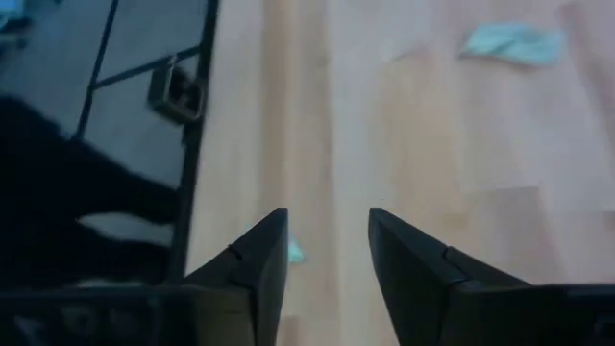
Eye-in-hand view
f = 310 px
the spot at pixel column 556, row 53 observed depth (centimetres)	22.0
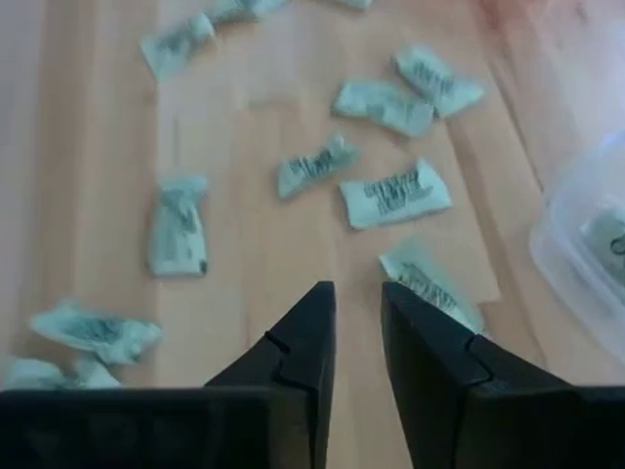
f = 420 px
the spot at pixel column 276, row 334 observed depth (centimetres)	7.6
